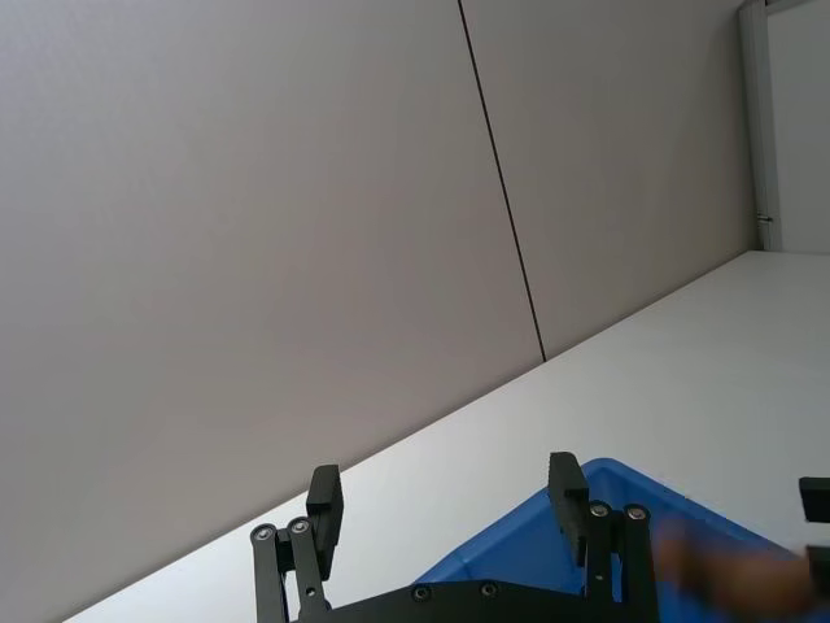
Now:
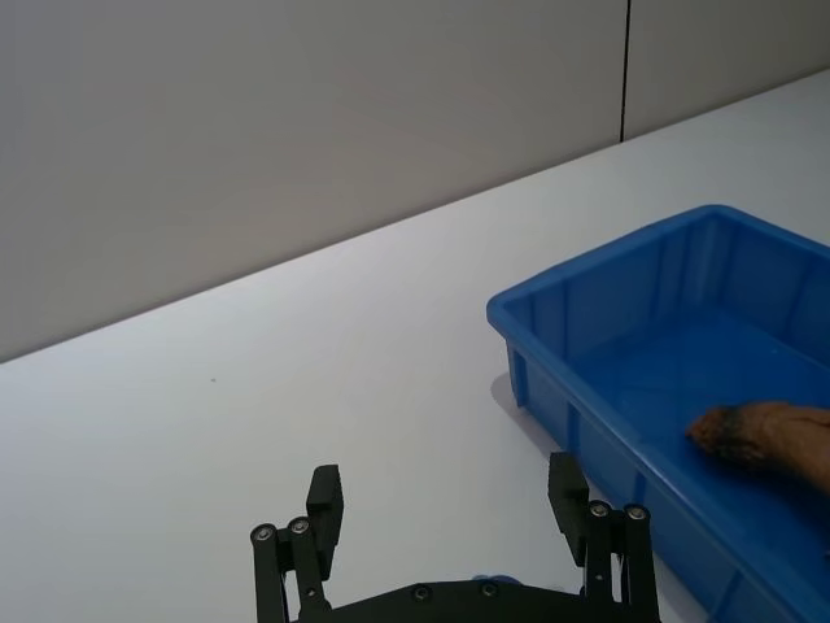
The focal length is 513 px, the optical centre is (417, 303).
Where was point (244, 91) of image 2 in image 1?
[179, 390]
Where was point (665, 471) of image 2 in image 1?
out of view
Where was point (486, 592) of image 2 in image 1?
on the gripper
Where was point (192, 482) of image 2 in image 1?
out of view
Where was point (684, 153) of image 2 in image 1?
[599, 369]
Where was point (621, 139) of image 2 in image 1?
[544, 358]
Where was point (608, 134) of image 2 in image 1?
[531, 356]
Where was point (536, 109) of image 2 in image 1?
[457, 350]
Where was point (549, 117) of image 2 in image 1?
[470, 354]
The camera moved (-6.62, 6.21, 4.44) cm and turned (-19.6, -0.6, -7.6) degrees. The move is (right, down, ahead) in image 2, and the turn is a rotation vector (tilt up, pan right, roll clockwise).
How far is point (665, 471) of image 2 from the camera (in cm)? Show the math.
Match in image 1: out of view, so can't triangulate
Depth by eye ≈ 18.5 cm
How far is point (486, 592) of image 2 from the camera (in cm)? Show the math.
Match in image 1: it moves with the camera, so can't triangulate
Depth by eye ≈ 12.4 cm
